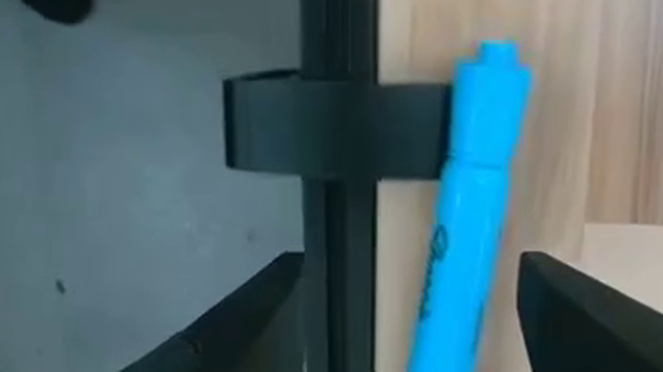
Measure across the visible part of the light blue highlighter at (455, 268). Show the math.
Actual span: about 1.7 cm
Edges: (428, 264), (494, 275)
Apparent span = sqrt((494 - 428)^2 + (275 - 264)^2) = 67 px
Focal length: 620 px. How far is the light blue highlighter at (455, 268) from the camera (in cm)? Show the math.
Depth = focal length * actual span / apparent span = 620 * 1.7 / 67 = 15.7 cm
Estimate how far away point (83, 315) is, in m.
1.19
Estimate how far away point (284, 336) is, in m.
0.09
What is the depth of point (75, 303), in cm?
118.7
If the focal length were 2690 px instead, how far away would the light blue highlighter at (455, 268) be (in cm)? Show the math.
Depth = focal length * actual span / apparent span = 2690 * 1.7 / 67 = 68.3 cm
